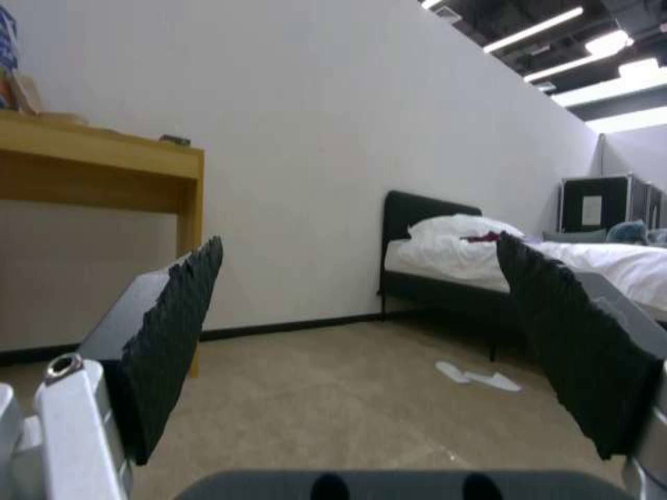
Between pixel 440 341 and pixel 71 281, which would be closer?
pixel 71 281

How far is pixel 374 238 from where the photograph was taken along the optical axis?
8.972 feet

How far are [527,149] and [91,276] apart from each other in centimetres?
436.3

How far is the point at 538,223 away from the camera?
4316 millimetres

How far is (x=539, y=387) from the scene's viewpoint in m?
1.662

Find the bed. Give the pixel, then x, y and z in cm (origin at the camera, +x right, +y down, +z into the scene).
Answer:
(597, 260), at (125.4, 2.8, 161.2)

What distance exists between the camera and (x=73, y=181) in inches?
59.49

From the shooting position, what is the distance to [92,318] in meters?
1.670

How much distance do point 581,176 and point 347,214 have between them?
4390 mm

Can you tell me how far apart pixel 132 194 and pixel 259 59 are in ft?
3.210

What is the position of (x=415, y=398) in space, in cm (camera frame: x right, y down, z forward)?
(34.6, 47.8, 146.7)

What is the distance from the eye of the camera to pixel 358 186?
261.1 cm

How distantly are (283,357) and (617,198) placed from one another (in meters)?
4.538

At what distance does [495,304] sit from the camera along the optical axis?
80.42 inches

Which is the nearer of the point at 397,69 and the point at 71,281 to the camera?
the point at 71,281

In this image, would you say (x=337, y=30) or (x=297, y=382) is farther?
(x=337, y=30)

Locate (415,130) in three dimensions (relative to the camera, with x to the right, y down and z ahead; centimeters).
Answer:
(69.7, -79.2, 293.3)

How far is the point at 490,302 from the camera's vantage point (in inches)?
81.35
